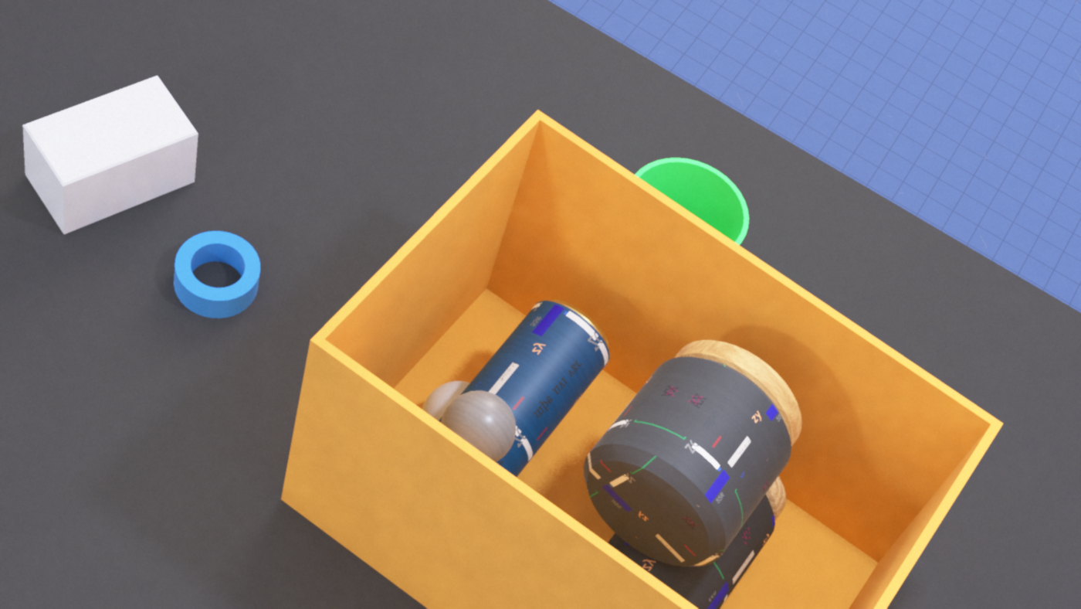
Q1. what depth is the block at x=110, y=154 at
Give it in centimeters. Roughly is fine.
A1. 107

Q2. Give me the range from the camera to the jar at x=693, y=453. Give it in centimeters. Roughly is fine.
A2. 92

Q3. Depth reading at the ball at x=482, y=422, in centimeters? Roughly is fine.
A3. 94

